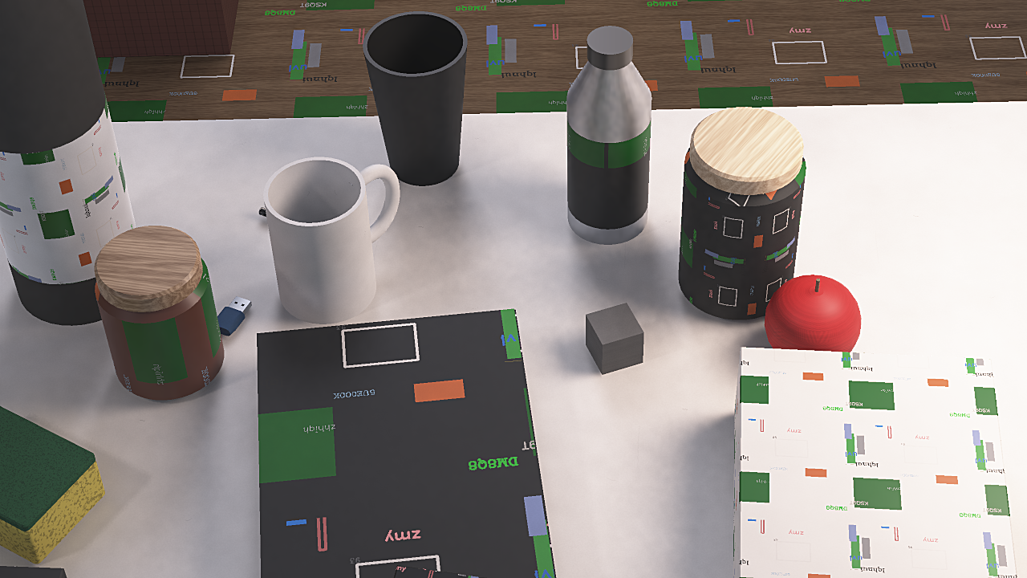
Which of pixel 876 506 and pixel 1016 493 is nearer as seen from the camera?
pixel 876 506

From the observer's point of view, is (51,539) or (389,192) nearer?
(51,539)

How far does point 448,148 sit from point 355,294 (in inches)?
5.72

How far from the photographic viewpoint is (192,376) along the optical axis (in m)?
1.21

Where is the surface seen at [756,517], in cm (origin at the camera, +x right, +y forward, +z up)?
(13.8, 106.5, -13.0)

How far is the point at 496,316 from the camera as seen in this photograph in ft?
4.00

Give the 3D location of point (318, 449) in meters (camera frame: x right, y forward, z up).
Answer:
(-0.119, 1.146, -0.098)

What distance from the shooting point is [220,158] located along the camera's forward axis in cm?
138.5

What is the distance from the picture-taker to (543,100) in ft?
7.99

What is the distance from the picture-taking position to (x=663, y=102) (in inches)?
95.55

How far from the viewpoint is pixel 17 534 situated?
43.85 inches

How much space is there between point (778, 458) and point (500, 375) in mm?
192

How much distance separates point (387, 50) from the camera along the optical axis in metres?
1.33

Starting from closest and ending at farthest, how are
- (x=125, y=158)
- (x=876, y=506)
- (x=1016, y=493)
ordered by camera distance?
(x=876, y=506)
(x=1016, y=493)
(x=125, y=158)

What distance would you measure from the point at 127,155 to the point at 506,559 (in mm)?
488

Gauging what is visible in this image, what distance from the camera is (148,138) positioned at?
4.604 ft

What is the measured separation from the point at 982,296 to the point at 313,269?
0.45 m

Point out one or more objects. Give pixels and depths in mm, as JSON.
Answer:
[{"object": "USB stick", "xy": [233, 315], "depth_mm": 1262}, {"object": "cup", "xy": [420, 98], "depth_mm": 1289}]
